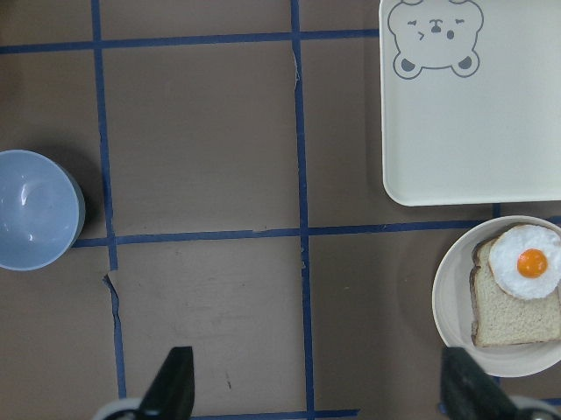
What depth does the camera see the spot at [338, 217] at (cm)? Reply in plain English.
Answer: About 50.4 centimetres.
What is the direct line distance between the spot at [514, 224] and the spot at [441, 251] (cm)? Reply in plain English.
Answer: approx 9.1 centimetres
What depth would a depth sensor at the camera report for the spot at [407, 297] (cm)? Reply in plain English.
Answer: Looks like 51.1 centimetres.
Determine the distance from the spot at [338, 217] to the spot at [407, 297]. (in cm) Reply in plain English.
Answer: Somewhere around 13.3 centimetres.
